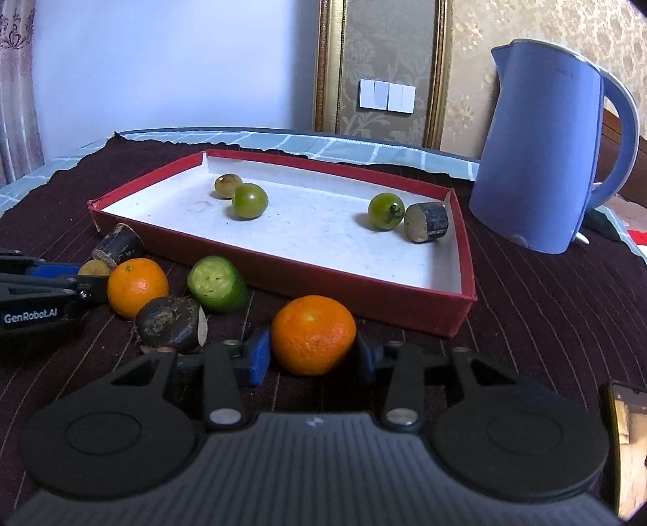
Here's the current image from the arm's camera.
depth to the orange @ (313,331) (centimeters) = 12.3
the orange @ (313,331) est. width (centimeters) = 3.8
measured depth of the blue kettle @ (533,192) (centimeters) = 24.9
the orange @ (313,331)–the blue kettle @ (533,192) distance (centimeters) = 27.9
